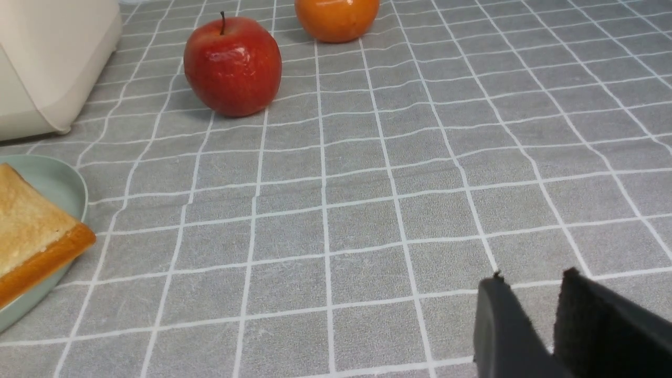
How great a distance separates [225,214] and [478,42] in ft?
1.04

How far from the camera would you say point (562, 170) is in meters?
0.33

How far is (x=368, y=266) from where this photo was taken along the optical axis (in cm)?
28.4

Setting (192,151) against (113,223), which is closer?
(113,223)

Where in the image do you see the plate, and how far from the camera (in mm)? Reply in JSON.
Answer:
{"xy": [52, 181], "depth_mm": 375}

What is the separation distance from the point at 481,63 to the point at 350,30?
13.8cm

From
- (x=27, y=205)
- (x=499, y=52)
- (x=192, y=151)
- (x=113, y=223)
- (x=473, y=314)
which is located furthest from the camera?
(x=499, y=52)

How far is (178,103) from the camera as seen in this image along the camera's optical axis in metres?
0.45

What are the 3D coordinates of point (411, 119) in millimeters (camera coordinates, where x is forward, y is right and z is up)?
(396, 54, 65)

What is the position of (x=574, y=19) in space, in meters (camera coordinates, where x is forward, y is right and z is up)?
(0.498, 0.237, 0.185)

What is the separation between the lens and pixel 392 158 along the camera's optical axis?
361 mm

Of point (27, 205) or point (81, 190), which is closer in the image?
point (27, 205)

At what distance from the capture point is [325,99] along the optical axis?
433mm

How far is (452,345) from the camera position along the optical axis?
0.24 m

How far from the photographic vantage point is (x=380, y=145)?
0.37 metres

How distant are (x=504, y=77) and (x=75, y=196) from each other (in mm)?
366

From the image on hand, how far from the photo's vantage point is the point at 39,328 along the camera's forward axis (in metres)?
0.28

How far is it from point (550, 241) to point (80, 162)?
36.0cm
